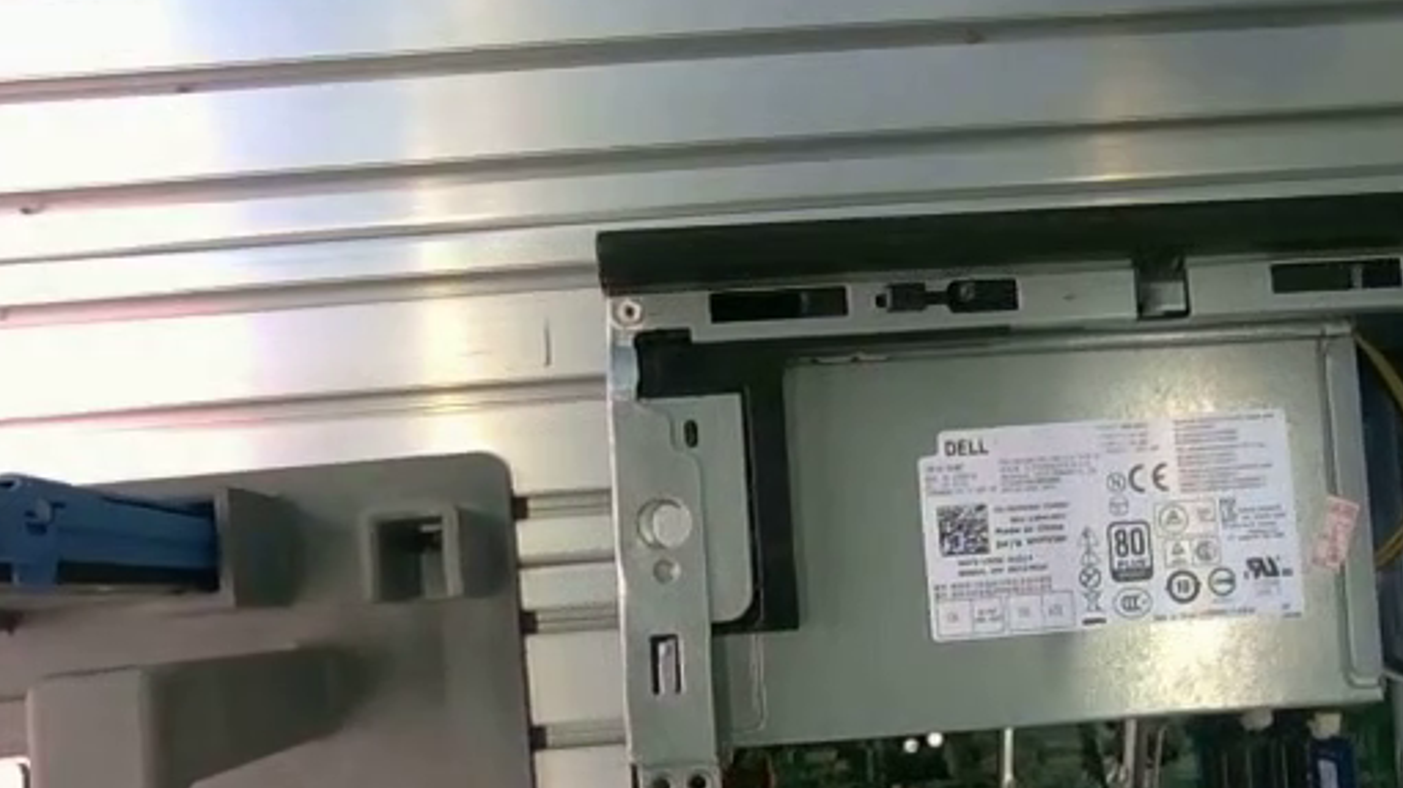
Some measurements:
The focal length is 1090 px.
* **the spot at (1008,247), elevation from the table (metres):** 0.166
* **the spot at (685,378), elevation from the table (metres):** 0.166
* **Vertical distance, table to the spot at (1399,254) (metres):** 0.163
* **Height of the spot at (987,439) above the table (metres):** 0.155
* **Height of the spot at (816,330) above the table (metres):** 0.165
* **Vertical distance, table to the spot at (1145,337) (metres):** 0.157
